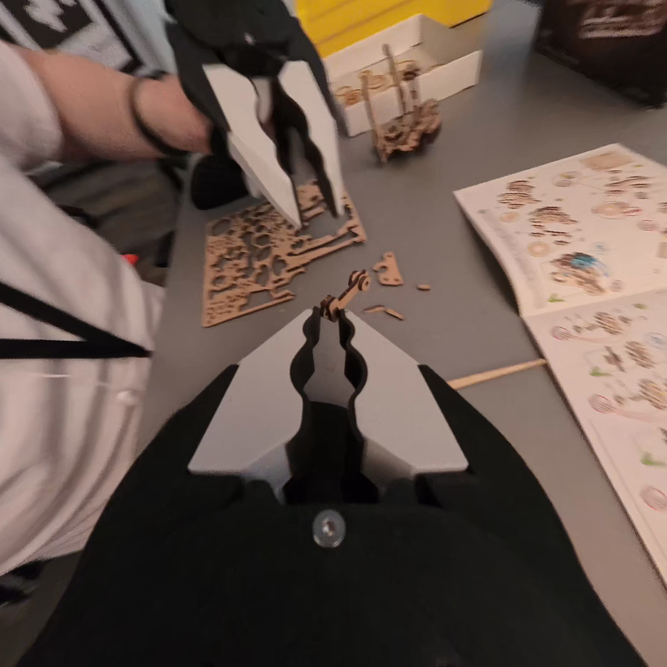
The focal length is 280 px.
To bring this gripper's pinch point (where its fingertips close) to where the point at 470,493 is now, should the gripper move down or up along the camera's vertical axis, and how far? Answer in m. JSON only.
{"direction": "down", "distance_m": 0.047}

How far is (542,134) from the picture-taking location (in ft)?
0.93

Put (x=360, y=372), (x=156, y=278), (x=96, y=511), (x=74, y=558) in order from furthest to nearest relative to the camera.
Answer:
(x=156, y=278)
(x=74, y=558)
(x=96, y=511)
(x=360, y=372)

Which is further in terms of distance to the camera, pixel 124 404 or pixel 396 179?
pixel 396 179

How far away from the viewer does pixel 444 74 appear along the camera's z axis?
0.34 metres

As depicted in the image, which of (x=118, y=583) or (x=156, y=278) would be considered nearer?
(x=118, y=583)

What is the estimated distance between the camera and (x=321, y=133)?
0.613 ft

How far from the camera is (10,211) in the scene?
0.766 ft

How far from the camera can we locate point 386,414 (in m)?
0.08

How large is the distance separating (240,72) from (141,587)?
25.9 cm

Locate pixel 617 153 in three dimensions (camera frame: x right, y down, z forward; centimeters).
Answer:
(24.7, -15.7, 24.3)

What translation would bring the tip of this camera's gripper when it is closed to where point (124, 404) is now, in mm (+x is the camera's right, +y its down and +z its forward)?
(-196, 80, 111)

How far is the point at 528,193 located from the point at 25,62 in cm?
51.8

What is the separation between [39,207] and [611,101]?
0.56m

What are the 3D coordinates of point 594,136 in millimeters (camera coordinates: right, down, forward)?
(245, -185, 262)

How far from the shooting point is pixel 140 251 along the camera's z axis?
1756mm

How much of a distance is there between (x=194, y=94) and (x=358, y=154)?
0.24 meters

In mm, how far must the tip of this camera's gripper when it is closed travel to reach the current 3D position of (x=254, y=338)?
131

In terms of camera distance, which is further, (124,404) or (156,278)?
(156,278)

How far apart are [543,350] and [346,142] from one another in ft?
1.13

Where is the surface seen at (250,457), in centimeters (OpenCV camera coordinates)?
(-1.9, 2.9, 6.6)

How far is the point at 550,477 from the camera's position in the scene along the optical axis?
0.16m

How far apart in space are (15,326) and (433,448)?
0.30 meters

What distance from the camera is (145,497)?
0.06 metres

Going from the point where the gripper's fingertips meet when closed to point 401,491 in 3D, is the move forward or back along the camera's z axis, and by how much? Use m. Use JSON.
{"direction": "back", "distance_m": 0.094}

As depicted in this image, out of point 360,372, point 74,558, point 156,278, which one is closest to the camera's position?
point 360,372

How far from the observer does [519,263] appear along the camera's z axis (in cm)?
20.6
